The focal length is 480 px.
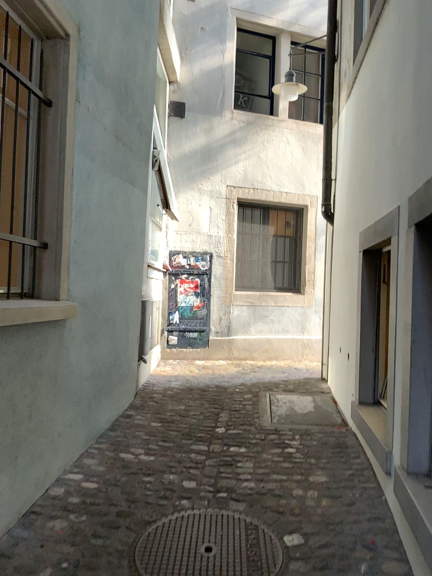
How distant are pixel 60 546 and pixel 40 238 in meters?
1.55

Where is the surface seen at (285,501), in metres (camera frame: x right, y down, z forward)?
(0.38, 1.20, 2.68)

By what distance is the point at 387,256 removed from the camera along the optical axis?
3221 millimetres

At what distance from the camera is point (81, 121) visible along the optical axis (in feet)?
9.70

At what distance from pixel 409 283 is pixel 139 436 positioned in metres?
2.27

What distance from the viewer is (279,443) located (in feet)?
11.6

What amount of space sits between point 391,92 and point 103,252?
213 centimetres

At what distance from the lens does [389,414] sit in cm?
240

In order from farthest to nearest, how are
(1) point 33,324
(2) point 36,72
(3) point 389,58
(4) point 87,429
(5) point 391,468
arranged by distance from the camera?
(4) point 87,429
(3) point 389,58
(2) point 36,72
(1) point 33,324
(5) point 391,468

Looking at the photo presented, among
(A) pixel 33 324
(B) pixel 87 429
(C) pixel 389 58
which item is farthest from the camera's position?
(B) pixel 87 429

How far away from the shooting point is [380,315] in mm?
3326

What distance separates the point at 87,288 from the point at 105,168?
0.88 meters

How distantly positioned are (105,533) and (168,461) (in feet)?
2.87

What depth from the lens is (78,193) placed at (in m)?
2.94

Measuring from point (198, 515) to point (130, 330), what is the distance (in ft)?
6.74

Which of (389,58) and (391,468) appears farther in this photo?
(389,58)

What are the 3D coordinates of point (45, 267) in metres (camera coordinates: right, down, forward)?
(-0.96, -0.10, 2.69)

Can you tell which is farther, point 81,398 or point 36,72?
point 81,398

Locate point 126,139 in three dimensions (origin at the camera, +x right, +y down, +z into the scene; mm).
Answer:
(-728, -1176, 3852)

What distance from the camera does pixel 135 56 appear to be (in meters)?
4.23

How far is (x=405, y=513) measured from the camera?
2.00 meters

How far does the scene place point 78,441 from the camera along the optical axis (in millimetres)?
3146
